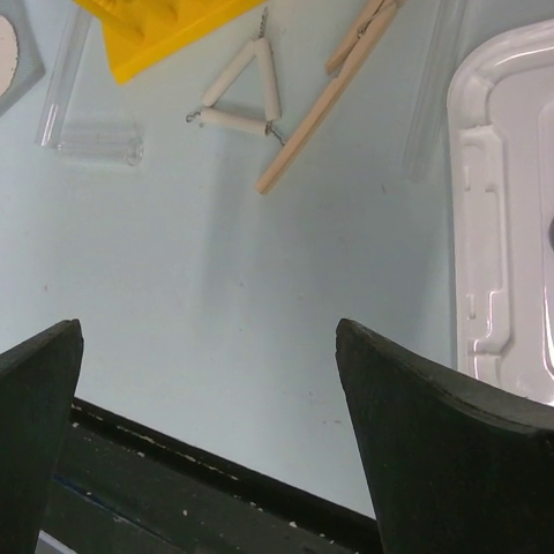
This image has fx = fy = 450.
**Question:** Once the picture is given a quarter turn to the left, is the white lid at (x=511, y=95) positioned lower or higher than the wooden clamp stick at (x=358, y=57)?
**Answer:** Higher.

**Question:** If the white lid at (x=511, y=95) were moved slightly leftward in the frame, would it get farther from the wooden clamp stick at (x=358, y=57) in the image?
**Answer:** No.

